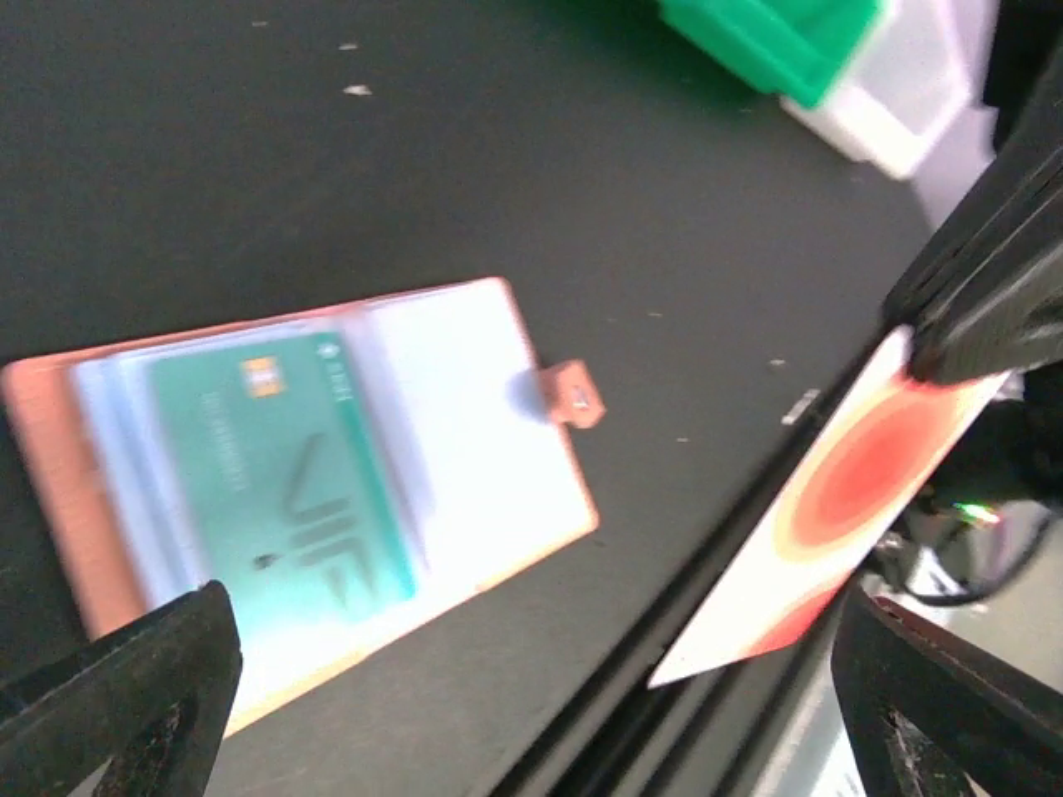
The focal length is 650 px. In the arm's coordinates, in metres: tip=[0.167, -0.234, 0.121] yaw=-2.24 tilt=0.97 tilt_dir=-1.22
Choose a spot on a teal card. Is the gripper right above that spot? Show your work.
Teal card: at (263, 422)
Going straight down, the gripper lands at: (305, 627)
Error right in the image ~ -0.019 m
Error up in the image ~ 0.054 m
Image right, in the arm's axes = (cos(yaw), sin(yaw)) = (cos(-2.24), sin(-2.24)) = (-0.620, -0.784)
Image up, in the arm's axes = (-sin(yaw), cos(yaw)) = (0.784, -0.620)
Move = error right * image right + error up * image up = -0.019 * (-0.620, -0.784) + 0.054 * (0.784, -0.620) = (0.054, -0.019) m
New position = tip + move = (0.167, -0.234) + (0.054, -0.019) = (0.221, -0.253) m
Distance to move = sqrt(0.054**2 + (-0.019)**2) = 0.057 m
Lined up (within 0.02 m)? 0.057 >= 0.02, so no
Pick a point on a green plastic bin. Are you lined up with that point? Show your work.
Green plastic bin: at (788, 48)
Going straight down, the gripper lands at: (305, 627)
Error right in the image ~ 0.225 m
Error up in the image ~ 0.320 m
Image right, in the arm's axes = (cos(yaw), sin(yaw)) = (cos(-2.24), sin(-2.24)) = (-0.620, -0.784)
Image up, in the arm's axes = (-sin(yaw), cos(yaw)) = (0.784, -0.620)
Move = error right * image right + error up * image up = 0.225 * (-0.620, -0.784) + 0.320 * (0.784, -0.620) = (0.111, -0.375) m
New position = tip + move = (0.167, -0.234) + (0.111, -0.375) = (0.278, -0.609) m
Distance to move = sqrt(0.111**2 + (-0.375)**2) = 0.391 m
Lined up (within 0.02 m)? 0.391 >= 0.02, so no
